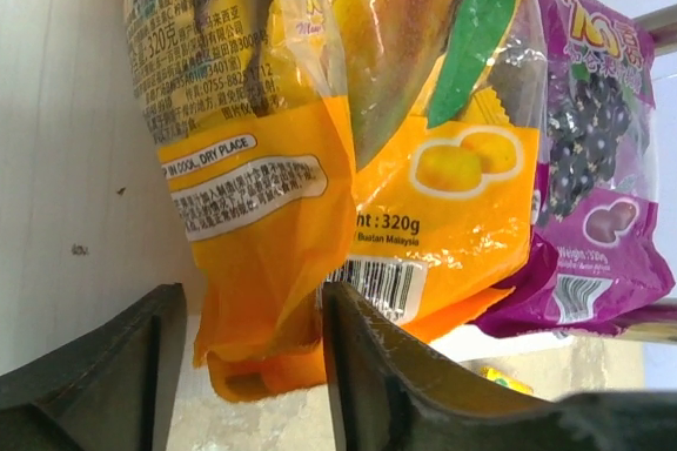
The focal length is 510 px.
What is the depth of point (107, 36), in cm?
14.9
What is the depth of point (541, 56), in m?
0.16
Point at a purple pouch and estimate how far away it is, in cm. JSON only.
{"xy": [597, 217], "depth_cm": 23.7}
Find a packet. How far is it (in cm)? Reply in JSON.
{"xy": [230, 27], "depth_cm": 10.7}
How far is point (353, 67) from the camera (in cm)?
12.6
